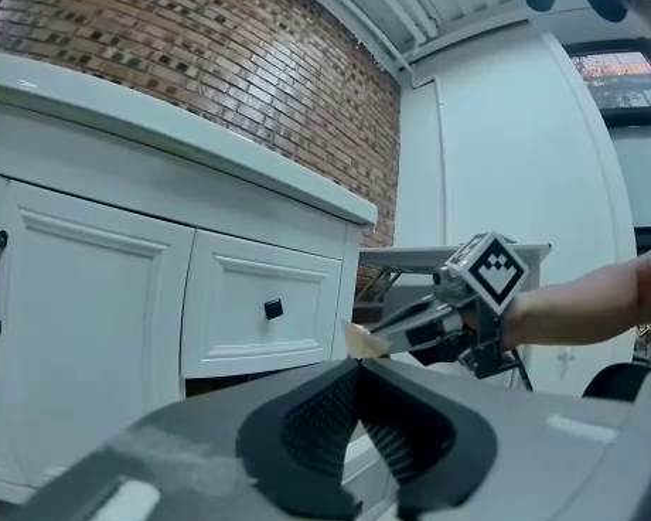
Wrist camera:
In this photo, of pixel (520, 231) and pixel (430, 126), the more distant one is pixel (430, 126).
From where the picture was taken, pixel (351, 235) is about 47.5 cm away.
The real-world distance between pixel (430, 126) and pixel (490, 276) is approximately 147.4 cm.
